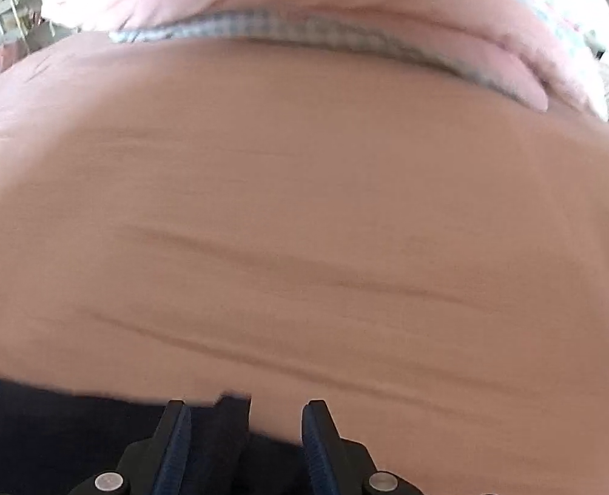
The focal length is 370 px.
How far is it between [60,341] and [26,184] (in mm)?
197

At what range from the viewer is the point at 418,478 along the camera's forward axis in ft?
0.408

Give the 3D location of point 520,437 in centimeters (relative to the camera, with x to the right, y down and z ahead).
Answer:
(10.2, 7.8, 13.5)

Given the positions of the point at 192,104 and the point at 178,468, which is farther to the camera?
the point at 192,104

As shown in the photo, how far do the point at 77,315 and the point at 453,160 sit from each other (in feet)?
0.931

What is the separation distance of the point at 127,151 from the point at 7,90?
0.563 metres

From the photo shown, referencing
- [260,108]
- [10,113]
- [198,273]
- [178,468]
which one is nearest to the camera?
[178,468]

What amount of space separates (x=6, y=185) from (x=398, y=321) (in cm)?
35.2

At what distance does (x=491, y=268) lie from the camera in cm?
20.3

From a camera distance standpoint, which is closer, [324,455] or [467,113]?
[324,455]

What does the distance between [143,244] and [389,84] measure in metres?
0.321

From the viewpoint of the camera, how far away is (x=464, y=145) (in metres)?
0.301

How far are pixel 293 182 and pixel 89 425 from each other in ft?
0.623

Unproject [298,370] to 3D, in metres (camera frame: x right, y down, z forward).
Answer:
(-0.002, 0.053, 0.157)

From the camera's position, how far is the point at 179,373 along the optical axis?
0.504ft

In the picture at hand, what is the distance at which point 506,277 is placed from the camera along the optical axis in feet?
0.653

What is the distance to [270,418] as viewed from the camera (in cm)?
14.1

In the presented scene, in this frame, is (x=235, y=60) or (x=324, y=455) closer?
(x=324, y=455)

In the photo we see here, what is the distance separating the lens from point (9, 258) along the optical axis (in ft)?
0.675

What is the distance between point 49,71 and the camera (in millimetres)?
572

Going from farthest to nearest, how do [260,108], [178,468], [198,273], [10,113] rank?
[10,113] → [260,108] → [198,273] → [178,468]

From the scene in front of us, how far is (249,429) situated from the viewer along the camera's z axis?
0.137 metres

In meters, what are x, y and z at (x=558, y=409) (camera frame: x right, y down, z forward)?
(0.129, 0.070, 0.143)
